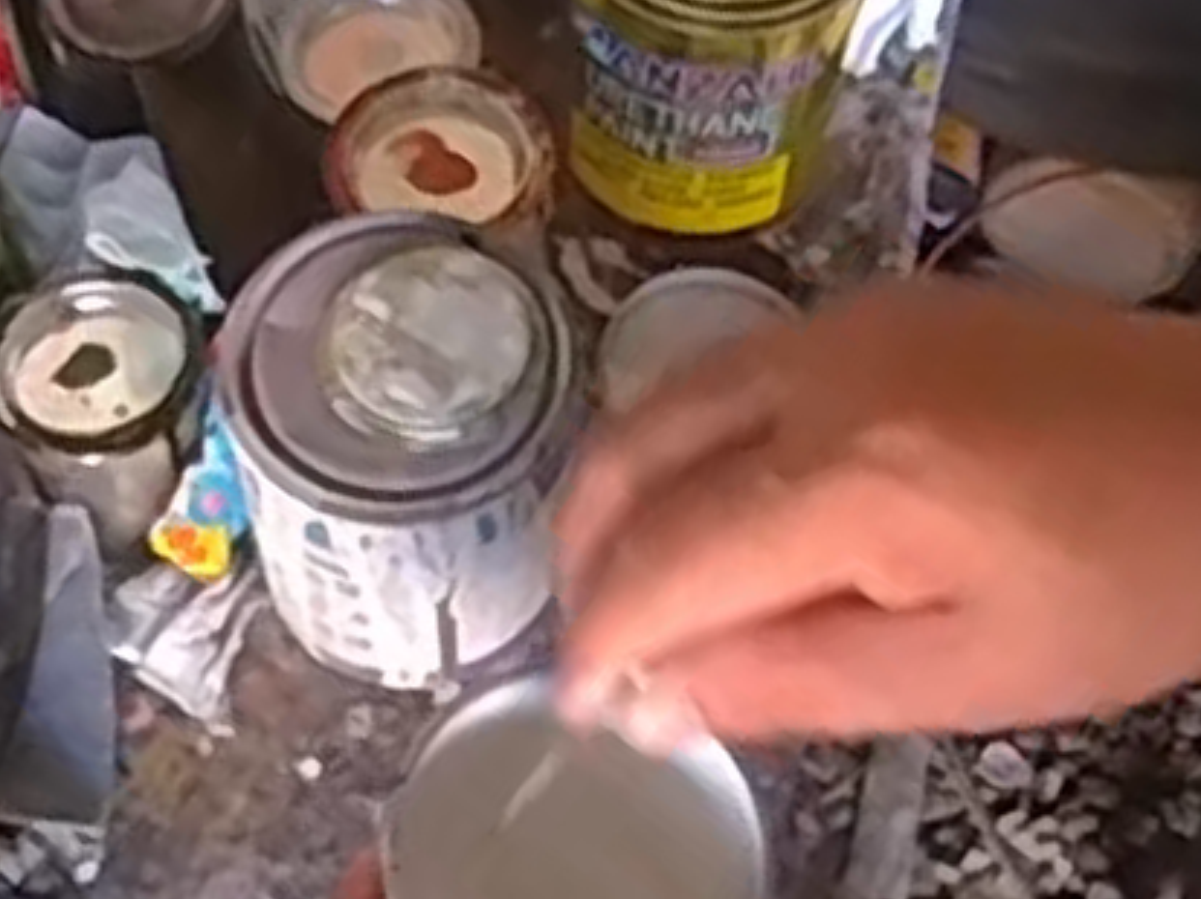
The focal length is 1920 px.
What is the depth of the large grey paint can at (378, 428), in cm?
60.5
